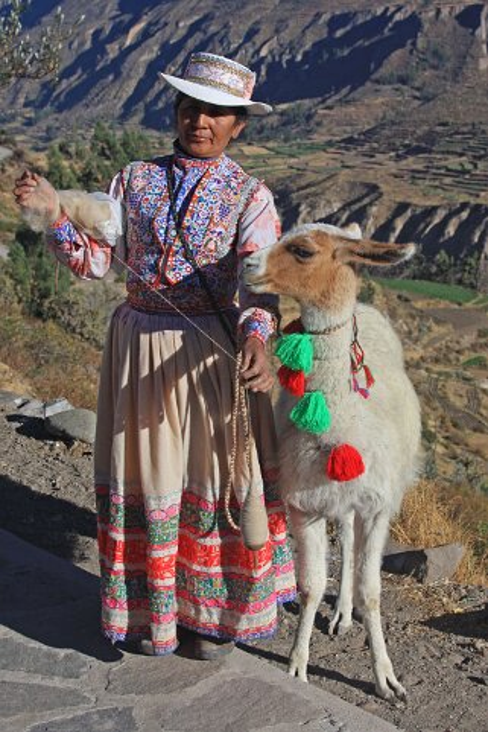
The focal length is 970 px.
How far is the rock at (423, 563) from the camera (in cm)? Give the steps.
Edge pixels: (382, 563), (461, 563)
True span ≈ 37.1 cm
Span in the image = 461 - 382 = 79 px
Distance from the camera = focal length × true span / span in the image = 970 × 37.1 / 79 = 455.5 cm
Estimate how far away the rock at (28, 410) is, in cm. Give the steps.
Edge pixels: (16, 409), (44, 412)
True span ≈ 19.2 cm
Span in the image = √((44 - 16)² + (412 - 409)²) = 28 px
Distance from the camera = focal length × true span / span in the image = 970 × 19.2 / 28 = 665.1 cm
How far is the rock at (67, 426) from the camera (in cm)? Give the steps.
Edge pixels: (45, 417), (95, 430)
True span ≈ 31.5 cm
Span in the image = √((95 - 45)² + (430 - 417)²) = 52 px
Distance from the camera = focal length × true span / span in the image = 970 × 31.5 / 52 = 587.6 cm
